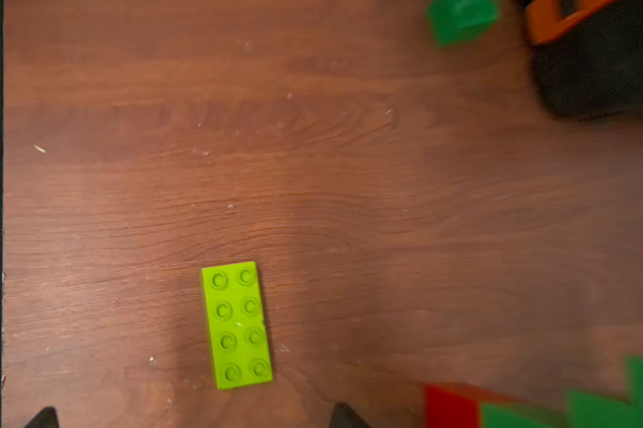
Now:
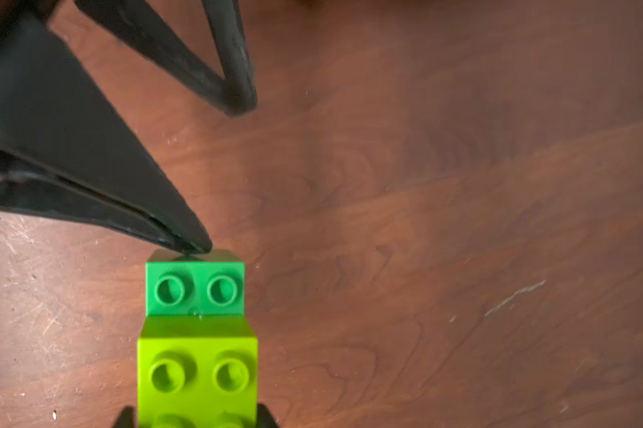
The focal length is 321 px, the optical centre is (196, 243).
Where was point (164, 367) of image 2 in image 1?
moved
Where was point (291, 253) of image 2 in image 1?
[554, 368]
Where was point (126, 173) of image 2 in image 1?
moved
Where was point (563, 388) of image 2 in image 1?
out of view
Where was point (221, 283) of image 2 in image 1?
moved
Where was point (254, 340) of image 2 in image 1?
moved
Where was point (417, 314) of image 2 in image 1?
out of view
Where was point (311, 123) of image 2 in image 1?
[569, 235]
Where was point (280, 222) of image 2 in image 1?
[542, 330]
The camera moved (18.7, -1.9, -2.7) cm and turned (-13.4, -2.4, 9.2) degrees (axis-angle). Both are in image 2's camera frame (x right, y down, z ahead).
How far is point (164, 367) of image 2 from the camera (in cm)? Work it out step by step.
Match in image 1: it moved, so can't triangulate
Depth ≈ 8.6 cm
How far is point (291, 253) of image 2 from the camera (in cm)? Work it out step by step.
Match in image 1: (554, 368)
Lens distortion: small, but non-square pixels can throw off triangulation
Depth ≈ 24.0 cm
